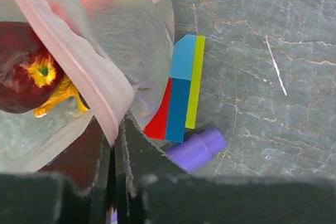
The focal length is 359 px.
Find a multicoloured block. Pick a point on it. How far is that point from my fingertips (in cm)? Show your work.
Where the fingertips would meet: pixel (113, 109), depth ≈ 15.0 cm
Multicoloured block: pixel (179, 88), depth ≈ 36.5 cm
Forward = object depth − fingertip depth = 36.5 − 15.0 = 21.5 cm
Right of the fingertips ≈ 6.5 cm
Down from the fingertips ≈ 0.3 cm
Total distance = √(forward² + right² + down²) = √(21.5² + 6.5² + 0.3²) = 22.5 cm
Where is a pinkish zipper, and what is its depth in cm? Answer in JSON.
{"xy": [50, 27], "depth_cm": 12.2}
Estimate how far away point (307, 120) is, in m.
0.389
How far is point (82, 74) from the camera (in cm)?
11.9
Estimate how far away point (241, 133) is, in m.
0.389
